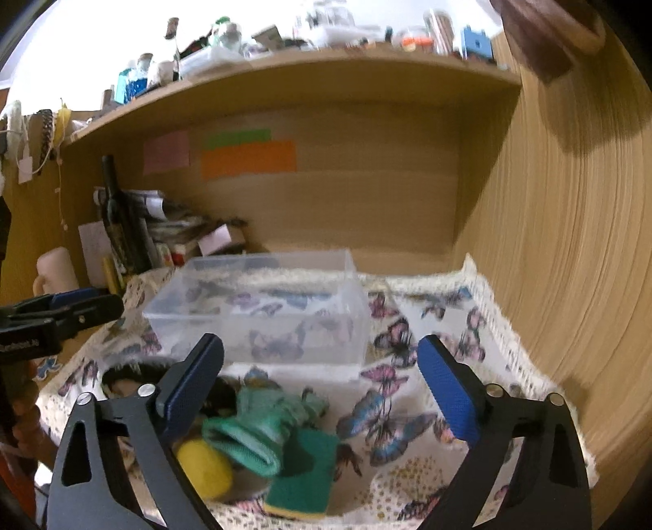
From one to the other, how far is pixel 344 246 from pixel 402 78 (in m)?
0.331

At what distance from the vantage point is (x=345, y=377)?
0.252m

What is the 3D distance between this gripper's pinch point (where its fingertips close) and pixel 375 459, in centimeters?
12.5

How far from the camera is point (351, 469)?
14.8 centimetres

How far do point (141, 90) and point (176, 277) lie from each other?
1.021ft

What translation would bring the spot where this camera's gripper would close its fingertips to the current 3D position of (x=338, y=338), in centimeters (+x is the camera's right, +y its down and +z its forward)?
(1.8, 3.3, 12.1)

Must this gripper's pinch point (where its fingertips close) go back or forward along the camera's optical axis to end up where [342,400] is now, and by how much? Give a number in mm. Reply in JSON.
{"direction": "forward", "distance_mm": 95}

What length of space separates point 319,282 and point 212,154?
0.341 meters

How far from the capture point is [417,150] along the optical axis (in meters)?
0.402

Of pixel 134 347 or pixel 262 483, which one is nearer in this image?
pixel 262 483

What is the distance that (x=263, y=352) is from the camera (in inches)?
10.24

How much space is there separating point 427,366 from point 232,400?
16.4 centimetres

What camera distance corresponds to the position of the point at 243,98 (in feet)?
1.001

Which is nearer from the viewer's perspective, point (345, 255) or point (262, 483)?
point (262, 483)

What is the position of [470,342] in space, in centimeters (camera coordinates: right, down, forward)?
(19.5, 9.3, 27.4)

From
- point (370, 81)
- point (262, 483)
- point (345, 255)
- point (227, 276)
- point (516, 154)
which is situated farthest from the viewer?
point (227, 276)

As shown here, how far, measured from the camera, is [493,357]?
24.6cm

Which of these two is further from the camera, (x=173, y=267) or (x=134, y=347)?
(x=173, y=267)

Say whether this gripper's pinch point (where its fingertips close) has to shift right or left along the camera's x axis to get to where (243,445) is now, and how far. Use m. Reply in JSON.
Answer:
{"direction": "left", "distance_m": 0.049}

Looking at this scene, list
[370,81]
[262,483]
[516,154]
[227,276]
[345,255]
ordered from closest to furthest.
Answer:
[262,483] → [516,154] → [370,81] → [345,255] → [227,276]

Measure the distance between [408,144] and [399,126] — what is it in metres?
0.037

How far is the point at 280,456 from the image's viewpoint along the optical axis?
120mm

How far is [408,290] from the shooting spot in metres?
0.399

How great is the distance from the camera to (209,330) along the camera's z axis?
0.245 m

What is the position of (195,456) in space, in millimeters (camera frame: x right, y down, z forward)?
(-87, 131, 126)

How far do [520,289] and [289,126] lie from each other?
0.453m

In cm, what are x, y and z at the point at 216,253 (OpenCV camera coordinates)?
(-19.8, -3.3, 46.1)
